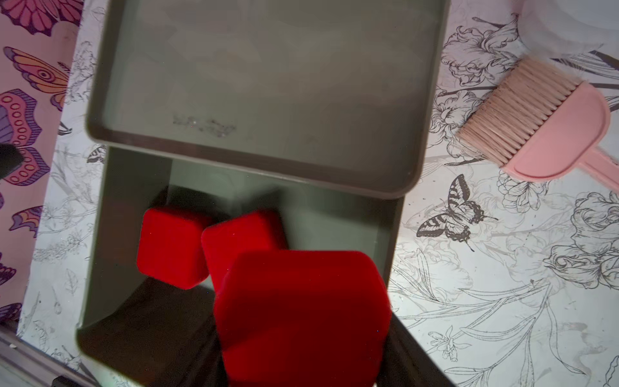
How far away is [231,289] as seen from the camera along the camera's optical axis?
0.063 m

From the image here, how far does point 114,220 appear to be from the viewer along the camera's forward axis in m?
0.161

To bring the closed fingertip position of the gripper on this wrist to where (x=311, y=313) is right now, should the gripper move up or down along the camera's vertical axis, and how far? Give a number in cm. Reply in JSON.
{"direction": "up", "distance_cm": 1.7}

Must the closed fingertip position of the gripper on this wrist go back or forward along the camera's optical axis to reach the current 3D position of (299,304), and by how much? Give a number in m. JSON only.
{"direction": "back", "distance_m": 0.033}

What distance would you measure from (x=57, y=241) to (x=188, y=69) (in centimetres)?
56.1

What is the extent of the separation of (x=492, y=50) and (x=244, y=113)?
13.39 inches

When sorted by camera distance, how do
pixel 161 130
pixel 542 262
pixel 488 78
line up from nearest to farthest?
pixel 161 130, pixel 542 262, pixel 488 78

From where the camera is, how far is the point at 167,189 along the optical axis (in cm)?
20.1

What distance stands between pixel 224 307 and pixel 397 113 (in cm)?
9.8

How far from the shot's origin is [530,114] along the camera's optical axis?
0.255m

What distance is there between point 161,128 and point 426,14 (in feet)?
0.498

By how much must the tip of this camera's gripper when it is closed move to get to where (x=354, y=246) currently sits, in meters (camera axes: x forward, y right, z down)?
(0.066, 0.036, -0.012)

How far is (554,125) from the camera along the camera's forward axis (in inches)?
9.86

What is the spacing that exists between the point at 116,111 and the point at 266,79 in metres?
0.105

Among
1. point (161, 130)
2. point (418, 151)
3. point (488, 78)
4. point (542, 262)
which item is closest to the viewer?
point (418, 151)

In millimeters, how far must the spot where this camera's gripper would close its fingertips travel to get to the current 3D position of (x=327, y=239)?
75

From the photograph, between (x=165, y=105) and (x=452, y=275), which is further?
(x=452, y=275)

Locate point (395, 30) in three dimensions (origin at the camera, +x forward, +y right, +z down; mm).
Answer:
(102, 43, -70)

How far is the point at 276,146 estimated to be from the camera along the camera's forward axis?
0.372 feet

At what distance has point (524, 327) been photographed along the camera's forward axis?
0.831 ft

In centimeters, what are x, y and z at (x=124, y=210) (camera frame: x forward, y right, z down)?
(16.7, -13.8, 1.5)

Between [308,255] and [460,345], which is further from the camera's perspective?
[460,345]

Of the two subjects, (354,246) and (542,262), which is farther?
(542,262)

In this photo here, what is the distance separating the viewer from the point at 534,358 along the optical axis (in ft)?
0.820

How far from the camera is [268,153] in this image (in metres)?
0.114

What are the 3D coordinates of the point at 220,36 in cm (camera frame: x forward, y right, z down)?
(12.5, -4.8, -8.2)

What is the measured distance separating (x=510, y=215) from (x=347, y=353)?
30.8 centimetres
